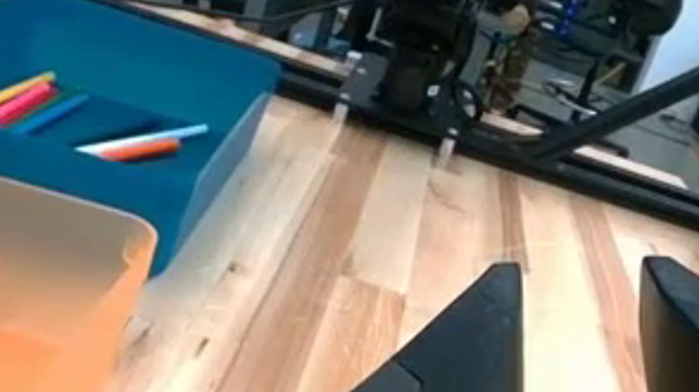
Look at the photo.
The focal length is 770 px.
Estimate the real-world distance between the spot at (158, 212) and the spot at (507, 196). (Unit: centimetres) About 37.4 centimetres
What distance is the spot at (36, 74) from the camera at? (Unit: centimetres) About 63.2 centimetres
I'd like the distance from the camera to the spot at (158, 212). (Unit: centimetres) About 41.1 centimetres
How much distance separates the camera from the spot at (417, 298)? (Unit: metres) About 0.493 metres
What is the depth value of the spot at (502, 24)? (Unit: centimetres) About 70.3 centimetres
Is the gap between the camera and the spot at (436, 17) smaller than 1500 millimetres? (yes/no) Yes
